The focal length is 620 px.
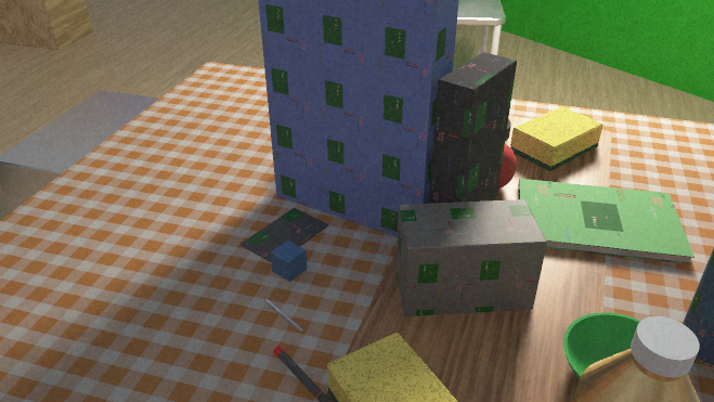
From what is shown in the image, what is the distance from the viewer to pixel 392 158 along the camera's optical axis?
0.622 metres

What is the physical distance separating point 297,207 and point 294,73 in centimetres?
16.6

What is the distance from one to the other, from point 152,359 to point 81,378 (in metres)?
0.057

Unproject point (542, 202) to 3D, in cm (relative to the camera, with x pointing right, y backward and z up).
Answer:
(21.4, -71.0, -0.1)

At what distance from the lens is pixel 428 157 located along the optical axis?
607 mm

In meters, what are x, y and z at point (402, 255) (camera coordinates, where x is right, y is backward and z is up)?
(0.042, -0.568, -0.050)

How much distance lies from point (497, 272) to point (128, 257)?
378 mm

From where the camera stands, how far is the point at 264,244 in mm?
665

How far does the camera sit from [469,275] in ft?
1.811

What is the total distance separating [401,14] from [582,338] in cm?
32.4

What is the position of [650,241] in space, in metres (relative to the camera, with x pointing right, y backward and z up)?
(0.312, -0.650, -0.042)

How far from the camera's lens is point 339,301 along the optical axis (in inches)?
23.40

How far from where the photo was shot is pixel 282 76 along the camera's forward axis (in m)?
0.640

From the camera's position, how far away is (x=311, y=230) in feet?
2.248

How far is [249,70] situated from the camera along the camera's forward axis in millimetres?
1051

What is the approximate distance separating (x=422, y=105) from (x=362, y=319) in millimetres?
206

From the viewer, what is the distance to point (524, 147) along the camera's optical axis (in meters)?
0.802
